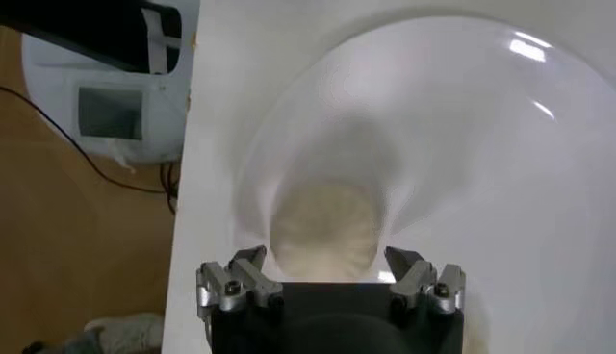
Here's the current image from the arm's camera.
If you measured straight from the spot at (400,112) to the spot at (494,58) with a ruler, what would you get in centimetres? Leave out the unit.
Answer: 7.8
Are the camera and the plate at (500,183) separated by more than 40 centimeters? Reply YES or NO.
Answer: NO.
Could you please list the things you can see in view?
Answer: I can see a white plate, a pale round dough-like item, a black gripper, a white table, a dark cable and a whitish device with a grey panel.
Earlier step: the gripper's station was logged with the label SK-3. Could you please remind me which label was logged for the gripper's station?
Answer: The label was SK-3.
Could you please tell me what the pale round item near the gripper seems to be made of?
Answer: It looks like dough.
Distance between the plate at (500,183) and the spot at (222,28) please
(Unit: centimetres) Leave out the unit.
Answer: 26.2
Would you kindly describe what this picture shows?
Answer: A robot gripper is positioned over a pale, round, bun-like item on a plate, with the floor visible off to the left.
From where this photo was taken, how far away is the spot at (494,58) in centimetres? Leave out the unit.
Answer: 23.8
